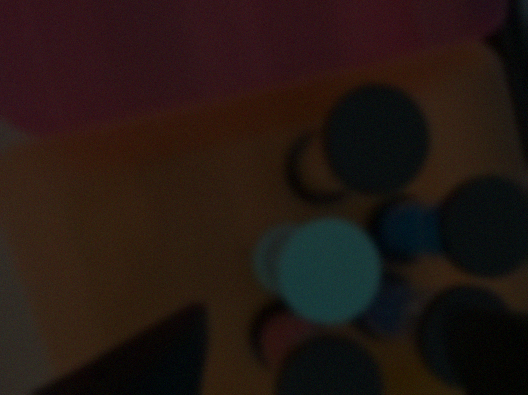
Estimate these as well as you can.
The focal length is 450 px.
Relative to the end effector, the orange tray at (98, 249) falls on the left.
